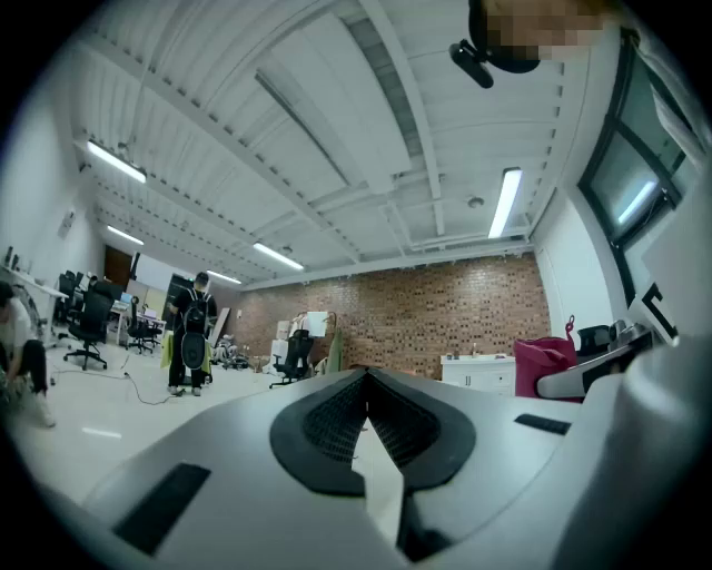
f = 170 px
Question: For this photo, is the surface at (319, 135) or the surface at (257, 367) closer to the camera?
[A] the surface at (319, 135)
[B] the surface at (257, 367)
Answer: A

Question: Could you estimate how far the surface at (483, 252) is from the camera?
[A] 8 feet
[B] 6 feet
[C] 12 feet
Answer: A

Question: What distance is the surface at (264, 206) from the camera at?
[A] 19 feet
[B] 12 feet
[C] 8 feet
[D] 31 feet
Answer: C

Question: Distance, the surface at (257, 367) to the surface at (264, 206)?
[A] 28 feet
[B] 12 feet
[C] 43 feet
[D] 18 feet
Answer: B

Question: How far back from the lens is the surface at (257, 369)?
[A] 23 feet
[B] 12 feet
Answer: B

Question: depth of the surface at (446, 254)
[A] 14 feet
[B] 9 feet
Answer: B

